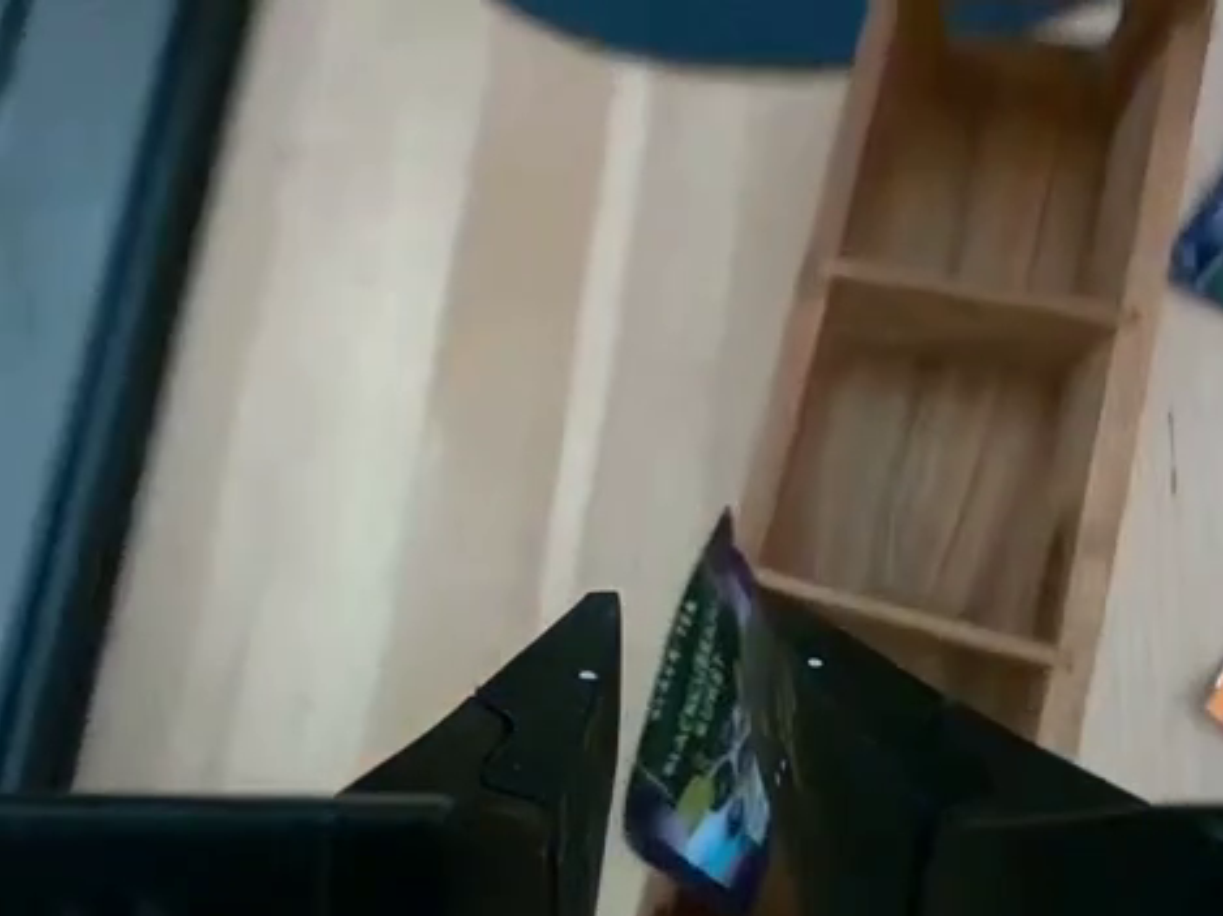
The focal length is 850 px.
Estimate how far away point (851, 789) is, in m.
0.07
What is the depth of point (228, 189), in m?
0.31
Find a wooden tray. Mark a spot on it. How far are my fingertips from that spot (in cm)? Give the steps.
Where the fingertips would meet: pixel (690, 626), depth ≈ 11.0 cm
Wooden tray: pixel (945, 468), depth ≈ 22.8 cm
Ahead = object depth - fingertip depth = 22.8 - 11.0 = 11.8 cm
Right of the fingertips ≈ 8.0 cm
Down from the fingertips ≈ -2.2 cm
Straight-line distance = sqrt(ahead^2 + right^2 + down^2) = sqrt(11.8^2 + 8.0^2 + (-2.2)^2) = 14.4 cm
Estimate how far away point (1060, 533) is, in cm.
19.3
